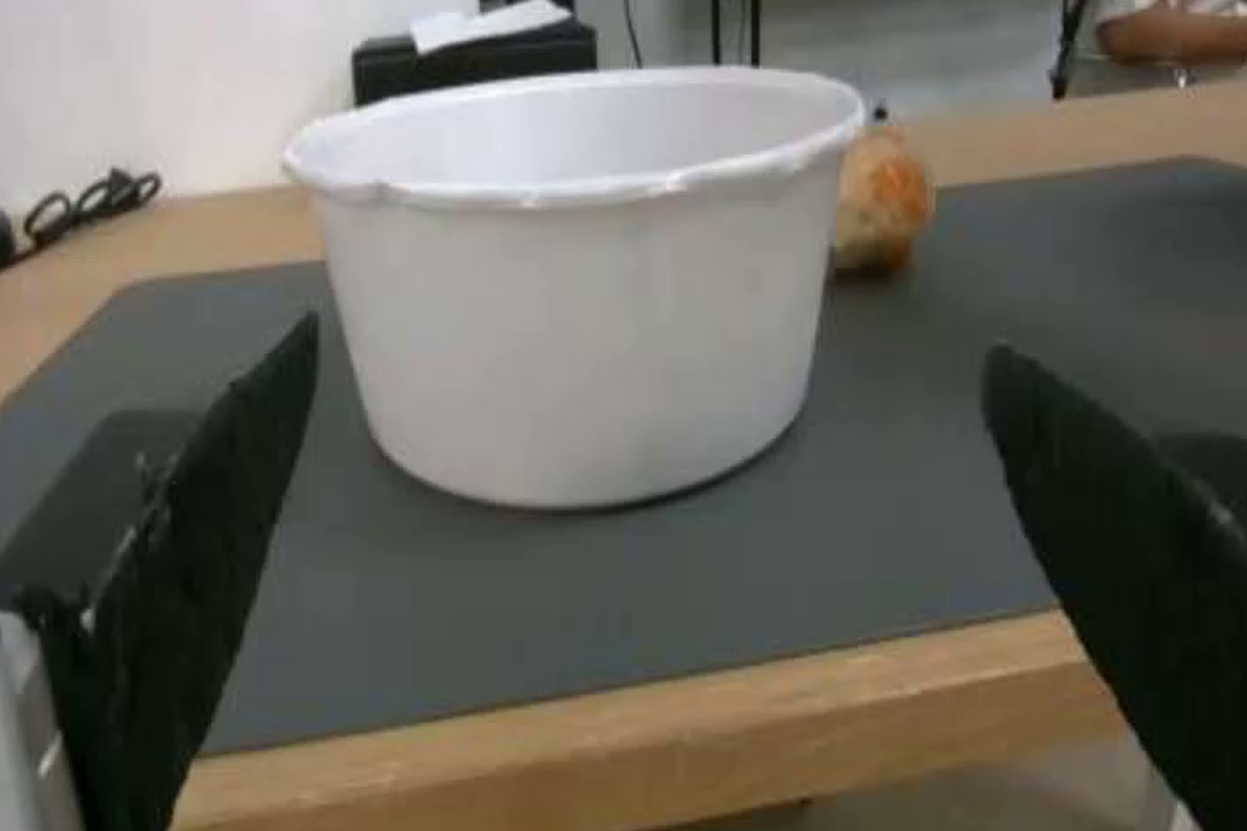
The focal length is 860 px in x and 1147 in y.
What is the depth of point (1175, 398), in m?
0.353
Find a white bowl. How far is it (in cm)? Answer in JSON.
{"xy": [578, 263], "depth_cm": 26.2}
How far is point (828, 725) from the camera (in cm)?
24.1
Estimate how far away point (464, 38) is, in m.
0.677
